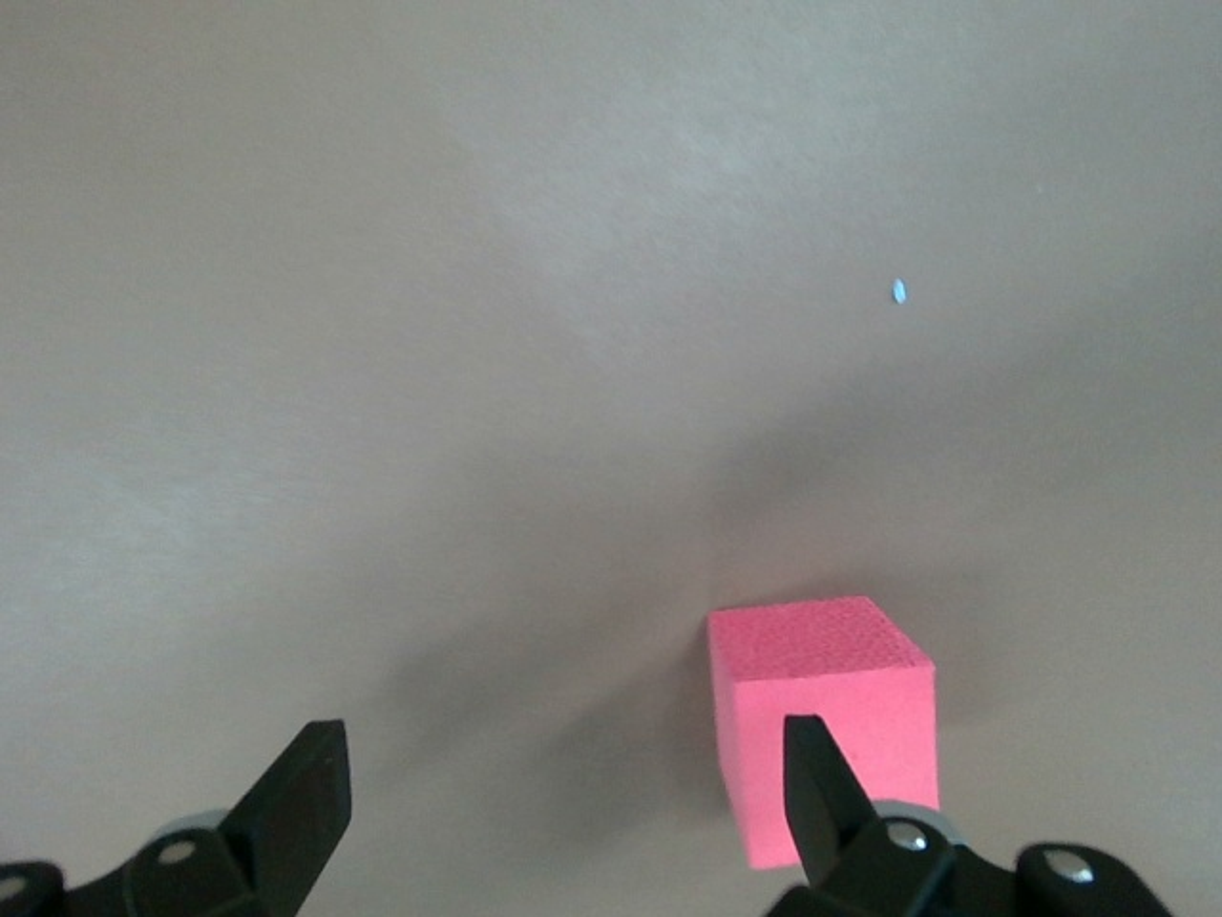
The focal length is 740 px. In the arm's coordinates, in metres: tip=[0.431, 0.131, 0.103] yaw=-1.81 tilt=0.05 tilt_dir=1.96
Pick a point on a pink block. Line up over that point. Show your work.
Pink block: at (833, 660)
Spot straight below the gripper: (596, 580)
Offset right in the picture ≈ 0.076 m
Offset up in the picture ≈ -0.013 m
Picture right, in the arm's axes = (cos(yaw), sin(yaw)) = (cos(-1.81), sin(-1.81)) = (-0.237, -0.972)
Picture up, in the arm's axes = (-sin(yaw), cos(yaw)) = (0.972, -0.237)
Move = offset right · picture right + offset up · picture up = 0.076 · (-0.237, -0.972) + (-0.013) · (0.972, -0.237) = (-0.031, -0.071) m
Target = tip + move = (0.431, 0.131) + (-0.031, -0.071) = (0.400, 0.060) m
Length of the move = √((-0.031)² + (-0.071)²) = 0.077 m
Lined up before the move (within 0.02 m)? 0.077 ≥ 0.02, so no
